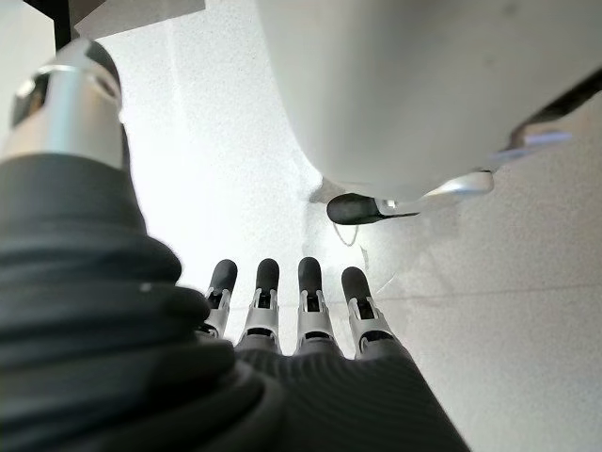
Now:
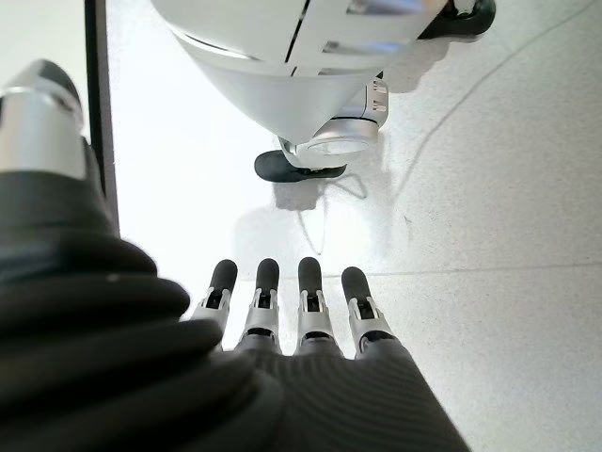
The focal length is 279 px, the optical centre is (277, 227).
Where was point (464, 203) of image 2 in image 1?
[420, 229]
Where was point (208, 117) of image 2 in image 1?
[183, 159]
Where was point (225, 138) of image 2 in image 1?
[199, 178]
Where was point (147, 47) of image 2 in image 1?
[127, 100]
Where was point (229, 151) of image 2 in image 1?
[203, 189]
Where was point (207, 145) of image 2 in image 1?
[183, 185]
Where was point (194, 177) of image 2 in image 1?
[174, 214]
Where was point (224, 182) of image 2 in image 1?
[200, 217]
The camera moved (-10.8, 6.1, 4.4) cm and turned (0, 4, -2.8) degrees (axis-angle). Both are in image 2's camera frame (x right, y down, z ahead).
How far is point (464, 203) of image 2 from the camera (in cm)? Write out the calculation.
In image 1: (420, 229)
Lens distortion: small
Corrected for the turn = (420, 229) rotated by (0, -4, 2.8) degrees = (396, 235)
Shift in x = 396 - 464 = -68 px
Pixels from centre = 396 - 277 = 119 px
Depth = (focal length * move right - pixels from centre * move ahead) / shift = (279 * (-10.8) - 119 * 4.4) / (-68) = (-3013.2 - 523.6) / (-68) = -3536.8 / (-68) = 52.0 cm
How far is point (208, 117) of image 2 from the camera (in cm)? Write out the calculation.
In image 1: (183, 159)
Lens distortion: small
Corrected for the turn = (183, 159) rotated by (0, -4, 2.8) degrees = (164, 152)
Shift in x = 164 - 208 = -44 px
Pixels from centre = 164 - 277 = -113 px
Depth = (focal length * move right - pixels from centre * move ahead) / shift = (279 * (-10.8) - (-113) * 4.4) / (-44) = (-3013.2 - (-497.2)) / (-44) = -2516 / (-44) = 57.2 cm
